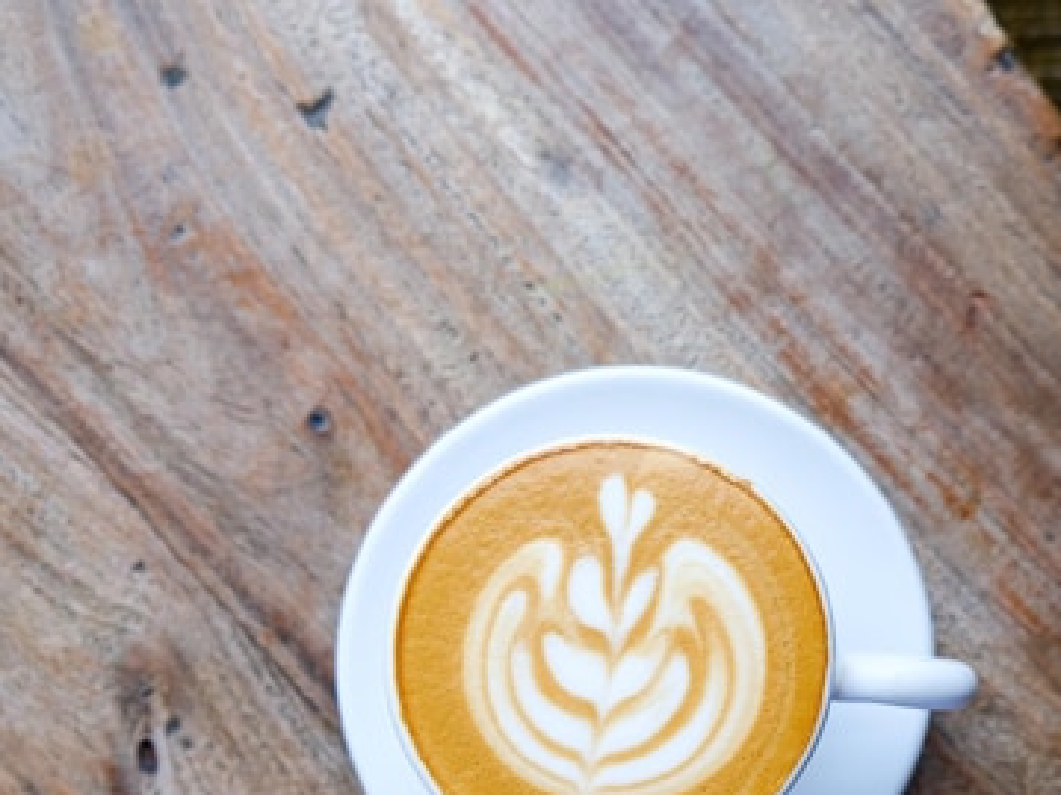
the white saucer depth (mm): 723
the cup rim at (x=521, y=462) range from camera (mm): 678
